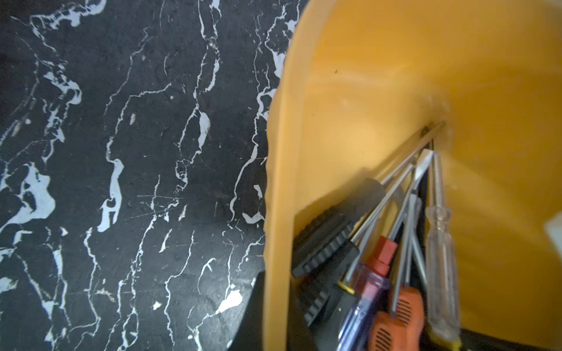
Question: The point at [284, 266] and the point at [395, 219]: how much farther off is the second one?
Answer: Just about 80 millimeters.

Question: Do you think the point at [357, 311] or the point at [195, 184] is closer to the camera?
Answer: The point at [357, 311] is closest.

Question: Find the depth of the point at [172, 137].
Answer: 154 millimeters or so.

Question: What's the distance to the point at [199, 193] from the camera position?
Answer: Around 154 millimeters.

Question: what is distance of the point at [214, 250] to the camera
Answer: Maybe 154 millimeters.

